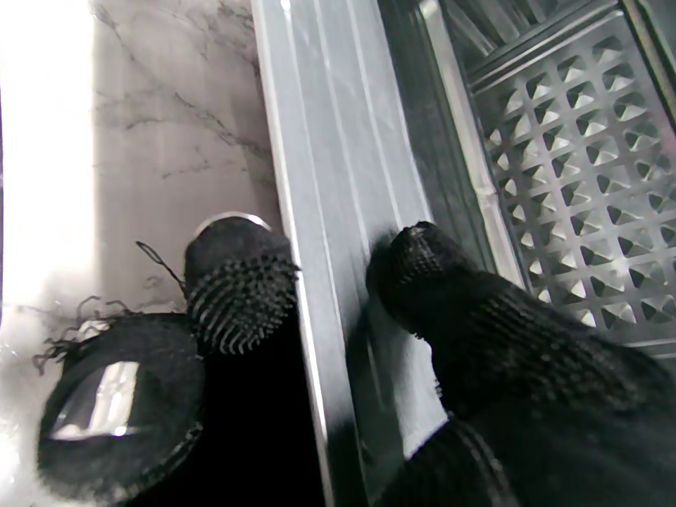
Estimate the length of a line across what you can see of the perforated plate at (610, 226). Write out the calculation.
Physical span ≈ 21.6 cm
Opposite edges: (534, 40), (655, 344)
Span in the image = sqrt((655 - 534)^2 + (344 - 40)^2) = 327 px
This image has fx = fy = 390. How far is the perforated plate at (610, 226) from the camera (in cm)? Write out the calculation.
Distance = focal length * physical span / span in the image = 390 * 21.6 / 327 = 25.8 cm
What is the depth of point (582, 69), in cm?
25.3
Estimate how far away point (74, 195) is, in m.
0.126
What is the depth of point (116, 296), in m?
0.127
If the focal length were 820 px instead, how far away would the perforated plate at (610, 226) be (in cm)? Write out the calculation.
Distance = focal length * physical span / span in the image = 820 * 21.6 / 327 = 54.2 cm
